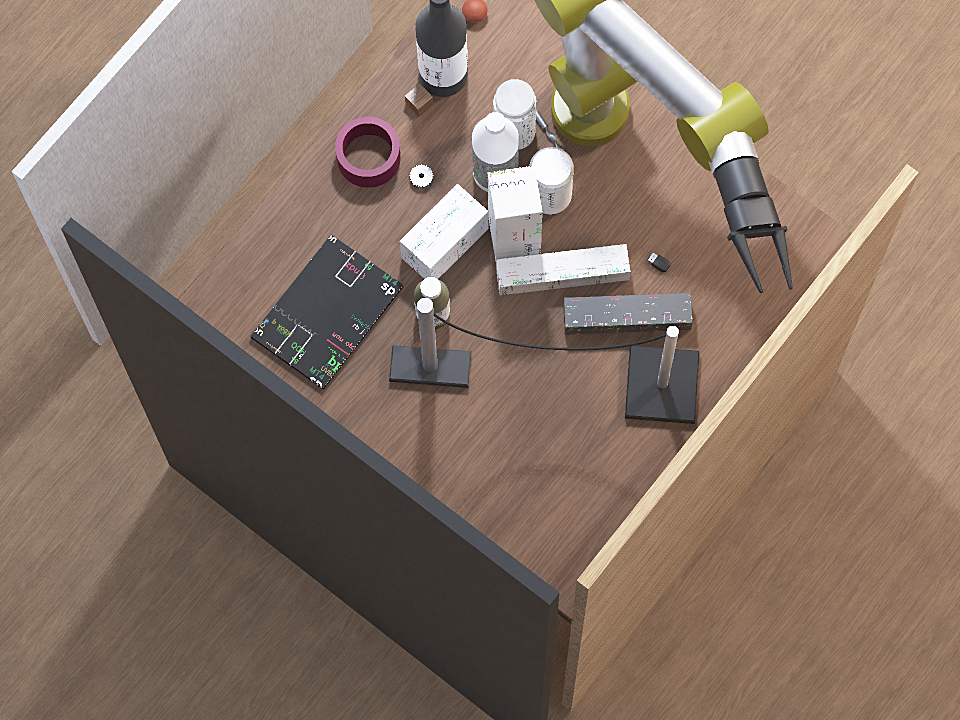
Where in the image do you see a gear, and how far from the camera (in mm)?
(421, 181), 4246 mm

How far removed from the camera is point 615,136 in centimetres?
427.0

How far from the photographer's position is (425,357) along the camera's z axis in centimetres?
408.8

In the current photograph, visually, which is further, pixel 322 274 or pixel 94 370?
pixel 94 370

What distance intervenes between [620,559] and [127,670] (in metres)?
1.207

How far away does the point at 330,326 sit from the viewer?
418.2 cm

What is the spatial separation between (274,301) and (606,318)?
504mm

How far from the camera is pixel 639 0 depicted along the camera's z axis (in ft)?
16.588

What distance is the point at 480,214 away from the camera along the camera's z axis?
4159 mm

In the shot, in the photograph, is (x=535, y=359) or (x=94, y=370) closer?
(x=535, y=359)

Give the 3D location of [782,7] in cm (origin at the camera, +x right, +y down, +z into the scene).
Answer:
(55.0, -64.1, 505.0)

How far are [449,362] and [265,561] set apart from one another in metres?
0.763

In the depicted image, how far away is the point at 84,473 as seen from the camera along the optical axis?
480.9 centimetres

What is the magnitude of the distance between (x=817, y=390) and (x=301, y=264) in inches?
40.30

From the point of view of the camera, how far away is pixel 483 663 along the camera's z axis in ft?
13.931

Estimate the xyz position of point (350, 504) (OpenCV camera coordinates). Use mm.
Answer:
(-180, 201, 3871)

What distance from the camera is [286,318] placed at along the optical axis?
13.735 ft
